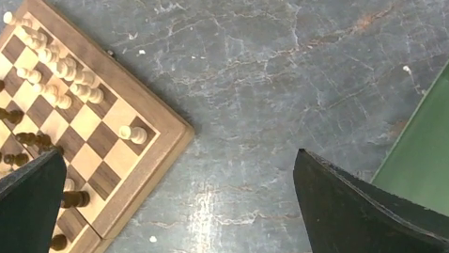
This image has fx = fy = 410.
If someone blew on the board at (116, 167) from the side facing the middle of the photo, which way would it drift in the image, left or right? left
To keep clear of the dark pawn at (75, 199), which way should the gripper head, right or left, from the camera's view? right
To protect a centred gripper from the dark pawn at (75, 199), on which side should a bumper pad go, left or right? left
